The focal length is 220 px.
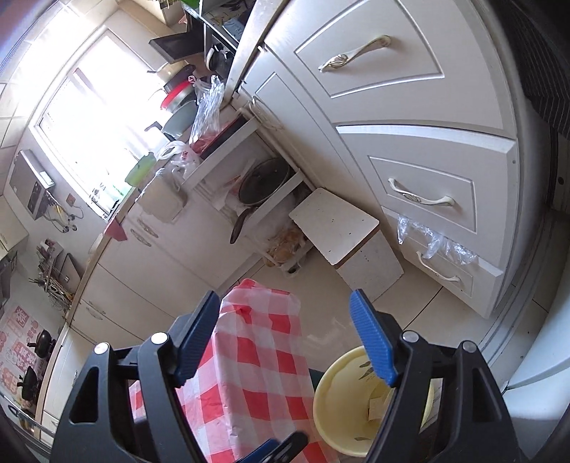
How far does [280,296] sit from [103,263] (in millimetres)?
1079

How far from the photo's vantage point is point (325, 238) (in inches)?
24.38

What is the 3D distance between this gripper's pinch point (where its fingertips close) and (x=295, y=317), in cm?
46.3

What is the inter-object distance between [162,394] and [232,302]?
1.486 ft

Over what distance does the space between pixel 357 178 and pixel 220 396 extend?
52.2 centimetres

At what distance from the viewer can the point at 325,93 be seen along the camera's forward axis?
0.300 meters

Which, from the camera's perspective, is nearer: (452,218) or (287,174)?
(452,218)

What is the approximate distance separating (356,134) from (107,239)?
1.222 meters

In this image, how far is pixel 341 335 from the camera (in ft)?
2.151

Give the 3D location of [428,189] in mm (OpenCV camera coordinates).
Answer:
(216, -75, 273)

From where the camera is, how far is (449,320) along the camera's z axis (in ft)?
1.464

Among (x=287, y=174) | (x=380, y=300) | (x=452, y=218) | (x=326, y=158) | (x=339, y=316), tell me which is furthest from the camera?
(x=287, y=174)

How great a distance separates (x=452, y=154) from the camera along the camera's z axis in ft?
0.597

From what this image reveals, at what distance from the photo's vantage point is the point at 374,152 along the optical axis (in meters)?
0.337

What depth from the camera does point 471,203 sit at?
20.4cm

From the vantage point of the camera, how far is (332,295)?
2.579 ft

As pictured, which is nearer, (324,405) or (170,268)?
(324,405)

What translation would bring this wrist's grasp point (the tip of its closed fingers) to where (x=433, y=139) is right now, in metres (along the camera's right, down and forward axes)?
(0.173, -0.153, 0.064)

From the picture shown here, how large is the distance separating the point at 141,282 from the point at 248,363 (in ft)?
3.366

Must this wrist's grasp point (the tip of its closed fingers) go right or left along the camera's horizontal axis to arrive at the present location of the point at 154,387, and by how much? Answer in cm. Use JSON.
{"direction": "left", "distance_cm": 4.1}

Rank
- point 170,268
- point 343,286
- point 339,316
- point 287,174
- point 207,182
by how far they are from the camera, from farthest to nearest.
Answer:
point 170,268 > point 207,182 > point 287,174 > point 343,286 > point 339,316

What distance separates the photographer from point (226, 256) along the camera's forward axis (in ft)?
3.769

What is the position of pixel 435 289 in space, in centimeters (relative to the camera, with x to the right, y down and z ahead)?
(45.5, 15.1, 53.4)

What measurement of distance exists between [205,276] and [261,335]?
0.810 meters

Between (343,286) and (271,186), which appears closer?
(343,286)

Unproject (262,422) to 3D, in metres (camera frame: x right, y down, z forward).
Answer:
(-0.036, 0.298, 0.260)

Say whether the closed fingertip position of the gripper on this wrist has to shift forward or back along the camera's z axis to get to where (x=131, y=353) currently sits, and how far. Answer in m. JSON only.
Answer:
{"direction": "back", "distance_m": 0.065}
